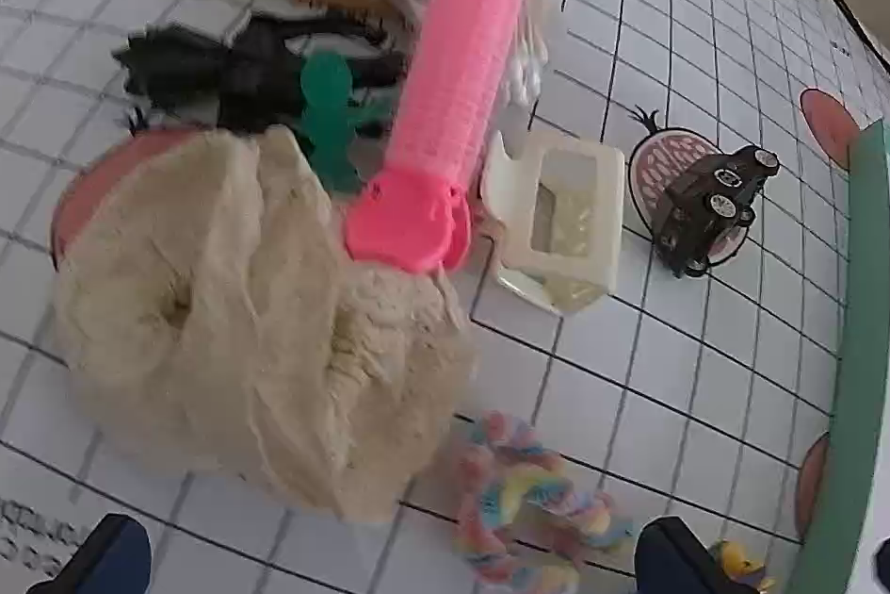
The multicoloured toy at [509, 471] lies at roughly 14.1 centimeters from the camera.
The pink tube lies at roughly 14.1 centimeters from the camera.
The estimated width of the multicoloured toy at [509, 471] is 3.3 centimeters.
